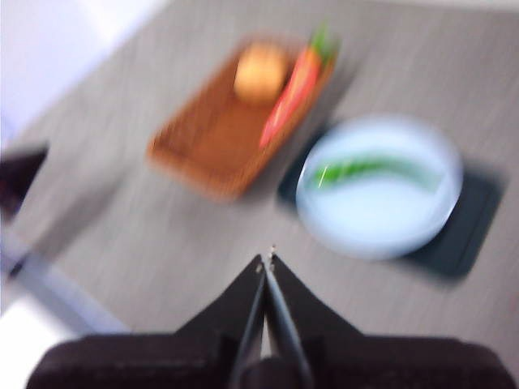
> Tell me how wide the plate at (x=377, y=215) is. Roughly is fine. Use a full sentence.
The plate at (x=377, y=215) has a width of 20 centimetres.
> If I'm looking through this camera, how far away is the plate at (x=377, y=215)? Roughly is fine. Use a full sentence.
The range from the camera to the plate at (x=377, y=215) is 48 centimetres.
